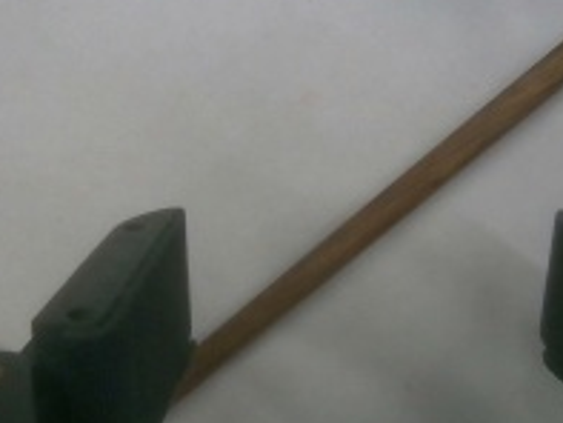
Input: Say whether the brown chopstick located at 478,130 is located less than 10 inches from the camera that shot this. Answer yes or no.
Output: Yes
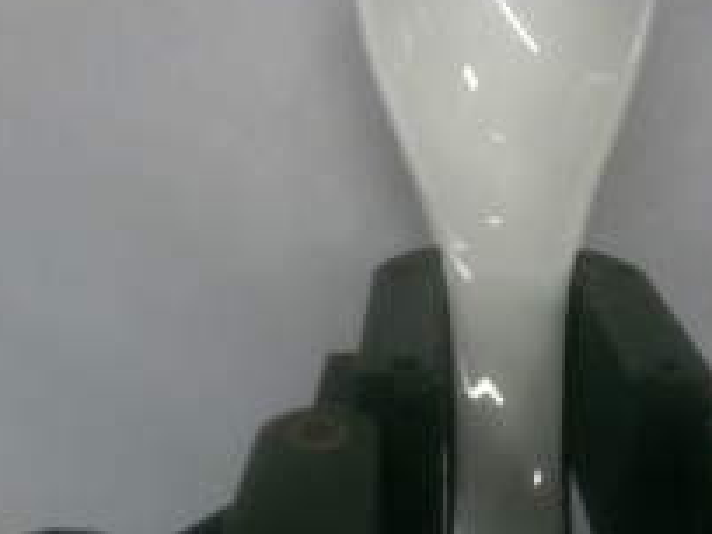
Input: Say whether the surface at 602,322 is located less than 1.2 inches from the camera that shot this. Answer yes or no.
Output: No
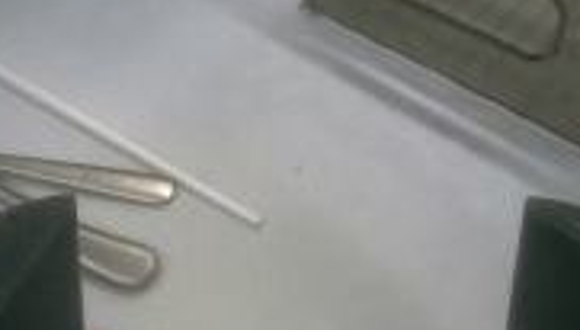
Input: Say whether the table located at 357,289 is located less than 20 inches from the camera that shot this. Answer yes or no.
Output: Yes
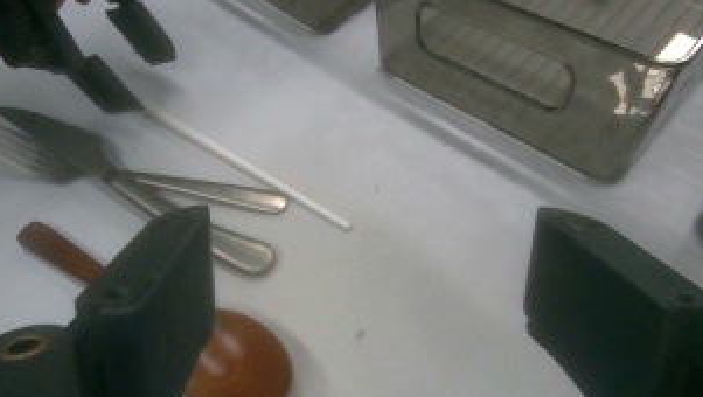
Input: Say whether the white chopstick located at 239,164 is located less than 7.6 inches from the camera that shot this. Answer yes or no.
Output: No
